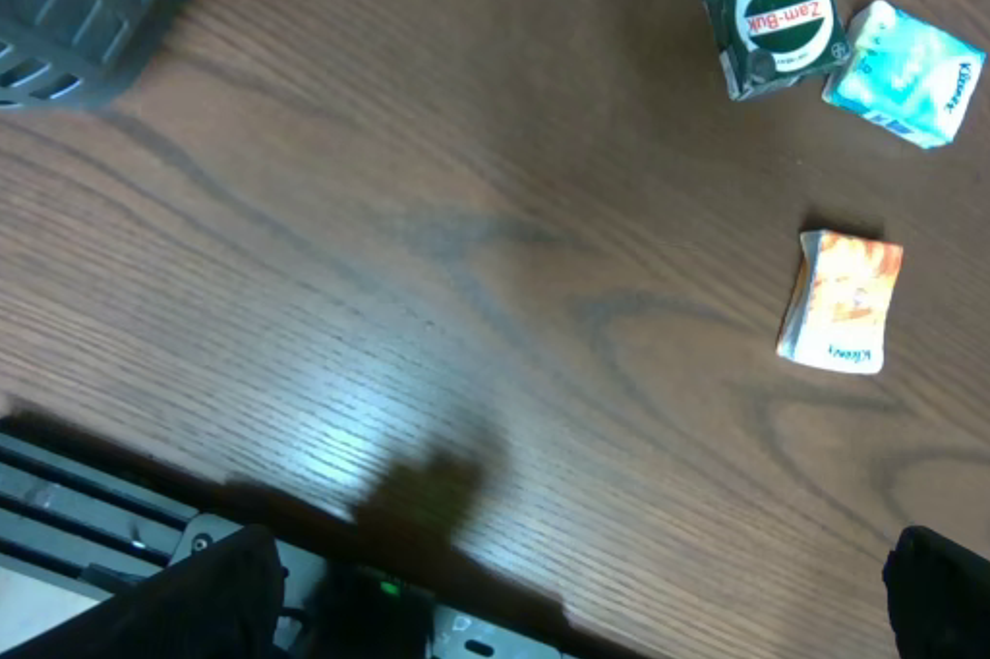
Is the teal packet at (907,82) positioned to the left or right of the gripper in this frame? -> right
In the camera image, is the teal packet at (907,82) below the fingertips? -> no
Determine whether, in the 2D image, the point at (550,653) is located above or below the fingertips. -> below
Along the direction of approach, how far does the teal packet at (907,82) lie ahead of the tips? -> 295 millimetres
